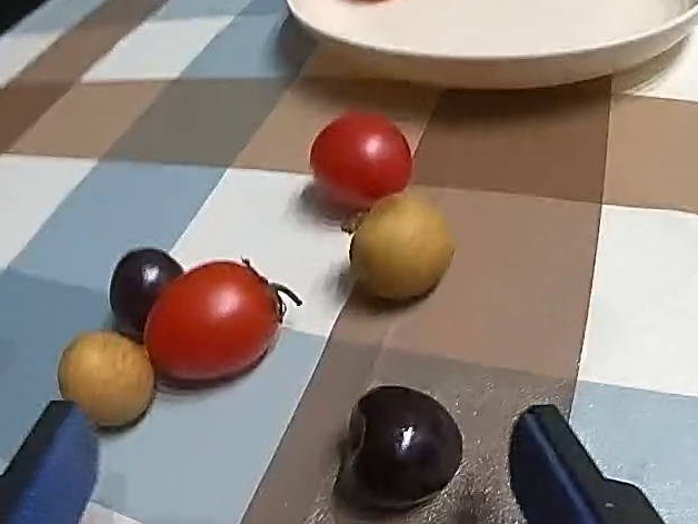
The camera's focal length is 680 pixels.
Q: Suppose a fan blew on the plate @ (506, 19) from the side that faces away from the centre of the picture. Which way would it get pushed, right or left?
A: left
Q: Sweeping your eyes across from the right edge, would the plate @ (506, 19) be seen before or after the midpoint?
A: before
